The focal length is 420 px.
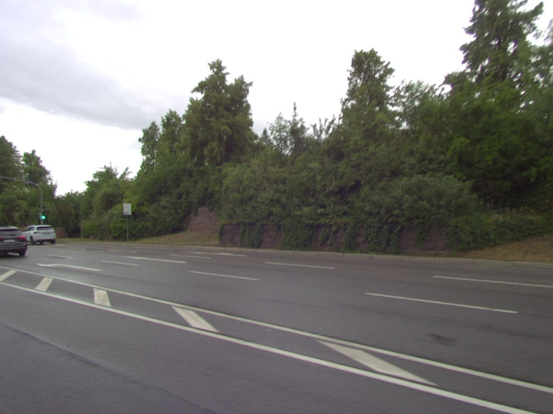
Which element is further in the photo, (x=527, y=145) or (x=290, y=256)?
(x=290, y=256)

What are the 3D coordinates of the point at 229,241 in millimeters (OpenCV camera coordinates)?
(-2540, 1768, 22194)

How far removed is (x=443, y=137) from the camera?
58.0 feet

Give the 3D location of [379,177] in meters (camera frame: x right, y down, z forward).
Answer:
(4.20, -1.16, 17.29)

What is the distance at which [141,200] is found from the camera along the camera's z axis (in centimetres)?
3346

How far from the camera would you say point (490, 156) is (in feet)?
51.4

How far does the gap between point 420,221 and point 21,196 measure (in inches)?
2411

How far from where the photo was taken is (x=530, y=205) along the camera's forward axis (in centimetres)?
1549

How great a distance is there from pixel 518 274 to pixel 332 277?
16.9 feet

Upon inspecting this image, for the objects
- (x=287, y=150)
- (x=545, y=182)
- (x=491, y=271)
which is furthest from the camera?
(x=287, y=150)

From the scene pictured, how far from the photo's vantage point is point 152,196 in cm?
3488

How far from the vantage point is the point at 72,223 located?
60729mm

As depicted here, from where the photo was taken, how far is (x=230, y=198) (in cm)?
2321

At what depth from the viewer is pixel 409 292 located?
9231mm

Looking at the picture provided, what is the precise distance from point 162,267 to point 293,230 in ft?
21.8

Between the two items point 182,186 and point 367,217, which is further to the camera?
point 182,186

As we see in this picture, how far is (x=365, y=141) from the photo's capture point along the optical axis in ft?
64.0

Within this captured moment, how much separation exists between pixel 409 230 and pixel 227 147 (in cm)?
1915

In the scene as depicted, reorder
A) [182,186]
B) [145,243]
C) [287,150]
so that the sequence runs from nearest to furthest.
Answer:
1. [287,150]
2. [145,243]
3. [182,186]

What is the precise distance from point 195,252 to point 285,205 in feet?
20.8

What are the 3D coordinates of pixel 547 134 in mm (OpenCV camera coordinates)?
(9842, -2584, 15673)

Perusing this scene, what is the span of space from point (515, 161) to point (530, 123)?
4.51ft

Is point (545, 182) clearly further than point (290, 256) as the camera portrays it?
No
